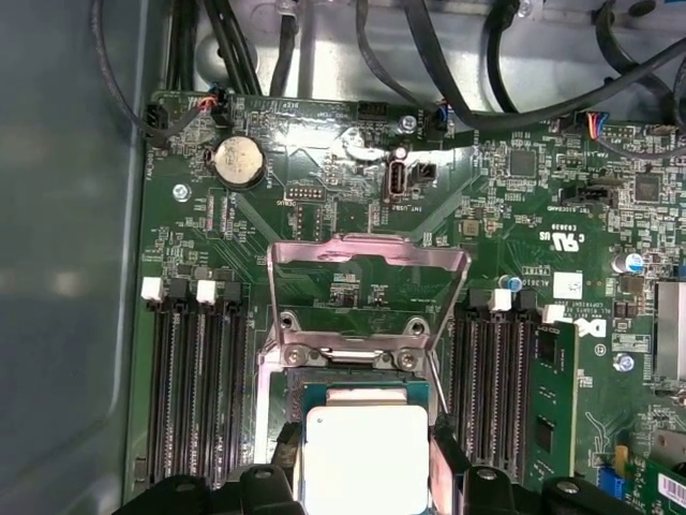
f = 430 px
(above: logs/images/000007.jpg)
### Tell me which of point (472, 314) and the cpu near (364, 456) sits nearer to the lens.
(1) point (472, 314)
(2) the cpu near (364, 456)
2

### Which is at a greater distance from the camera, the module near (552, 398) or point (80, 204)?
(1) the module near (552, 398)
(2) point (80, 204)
1

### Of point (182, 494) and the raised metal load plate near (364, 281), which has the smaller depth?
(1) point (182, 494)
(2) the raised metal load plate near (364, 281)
1

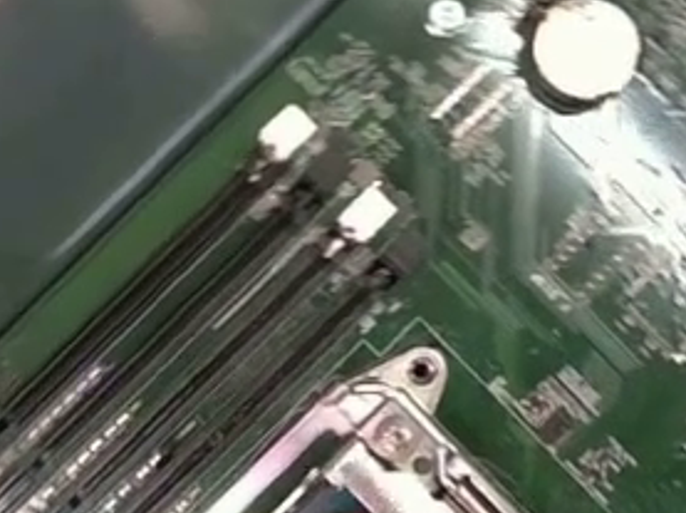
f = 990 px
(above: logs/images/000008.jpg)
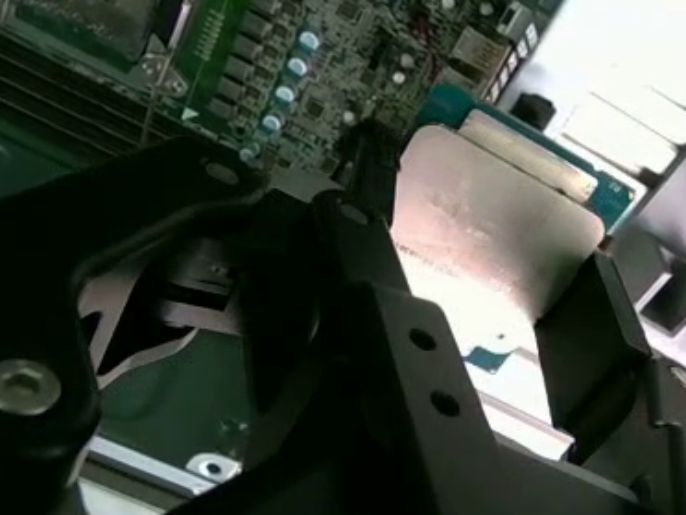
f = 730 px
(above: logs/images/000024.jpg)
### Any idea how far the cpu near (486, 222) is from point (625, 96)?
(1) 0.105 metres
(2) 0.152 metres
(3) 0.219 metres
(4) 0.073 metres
3

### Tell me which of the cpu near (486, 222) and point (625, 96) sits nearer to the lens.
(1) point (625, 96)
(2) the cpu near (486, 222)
2

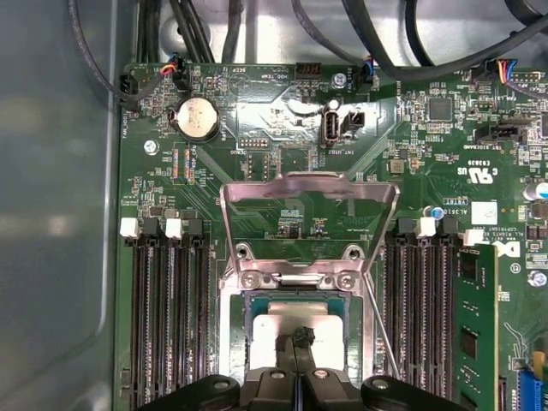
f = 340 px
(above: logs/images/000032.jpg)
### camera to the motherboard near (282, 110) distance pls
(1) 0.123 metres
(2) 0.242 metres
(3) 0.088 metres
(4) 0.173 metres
4

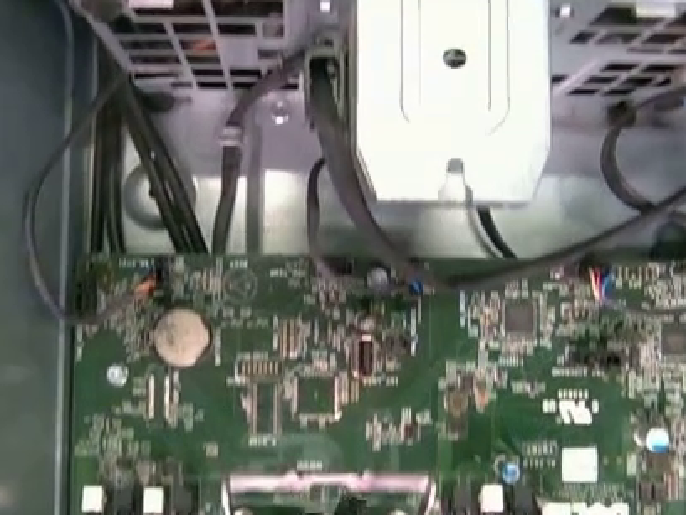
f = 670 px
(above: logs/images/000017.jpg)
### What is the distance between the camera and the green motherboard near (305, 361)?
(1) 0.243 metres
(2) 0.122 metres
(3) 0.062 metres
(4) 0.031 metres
1

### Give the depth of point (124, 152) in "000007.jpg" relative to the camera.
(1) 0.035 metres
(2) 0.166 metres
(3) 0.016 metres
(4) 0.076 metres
2

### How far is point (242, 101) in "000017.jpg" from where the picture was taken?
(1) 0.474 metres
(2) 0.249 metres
2

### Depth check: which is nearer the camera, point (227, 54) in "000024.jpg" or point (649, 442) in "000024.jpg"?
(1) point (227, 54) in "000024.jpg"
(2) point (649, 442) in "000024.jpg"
2

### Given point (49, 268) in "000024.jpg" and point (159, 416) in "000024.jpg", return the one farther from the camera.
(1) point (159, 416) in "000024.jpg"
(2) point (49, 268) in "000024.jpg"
1

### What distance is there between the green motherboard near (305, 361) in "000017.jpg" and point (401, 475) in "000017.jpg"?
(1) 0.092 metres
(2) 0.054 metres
2

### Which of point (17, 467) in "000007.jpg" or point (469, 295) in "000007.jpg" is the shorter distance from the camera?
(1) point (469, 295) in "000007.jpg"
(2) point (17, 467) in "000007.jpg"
2

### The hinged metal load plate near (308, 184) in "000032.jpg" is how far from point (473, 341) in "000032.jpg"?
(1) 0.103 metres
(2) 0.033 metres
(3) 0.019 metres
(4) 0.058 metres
1

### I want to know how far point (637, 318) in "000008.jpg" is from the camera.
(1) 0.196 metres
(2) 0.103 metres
1

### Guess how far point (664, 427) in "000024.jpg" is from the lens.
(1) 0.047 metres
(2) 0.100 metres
2

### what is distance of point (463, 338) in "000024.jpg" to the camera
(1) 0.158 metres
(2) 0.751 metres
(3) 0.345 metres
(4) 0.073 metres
1

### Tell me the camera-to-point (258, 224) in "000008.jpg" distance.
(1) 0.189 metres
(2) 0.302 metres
1

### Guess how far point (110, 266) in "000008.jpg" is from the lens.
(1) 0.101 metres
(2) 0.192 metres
2

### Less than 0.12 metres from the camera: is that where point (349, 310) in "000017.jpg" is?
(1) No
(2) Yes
1

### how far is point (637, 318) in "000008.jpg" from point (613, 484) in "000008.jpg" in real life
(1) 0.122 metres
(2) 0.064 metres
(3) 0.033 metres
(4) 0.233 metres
3

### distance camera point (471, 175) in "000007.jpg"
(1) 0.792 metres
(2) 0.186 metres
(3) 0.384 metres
2

